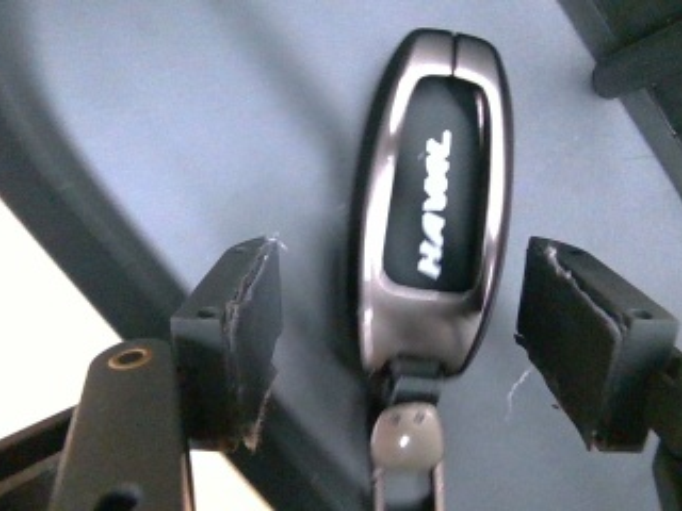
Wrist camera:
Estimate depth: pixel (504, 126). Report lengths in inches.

~4.8 in

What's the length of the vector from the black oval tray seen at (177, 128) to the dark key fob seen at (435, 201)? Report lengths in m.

~0.076 m

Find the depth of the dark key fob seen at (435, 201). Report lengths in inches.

~4.9 in

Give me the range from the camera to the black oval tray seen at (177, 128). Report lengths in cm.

~13.4 cm

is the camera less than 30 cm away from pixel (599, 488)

yes

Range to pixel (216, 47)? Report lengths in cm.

~13.2 cm

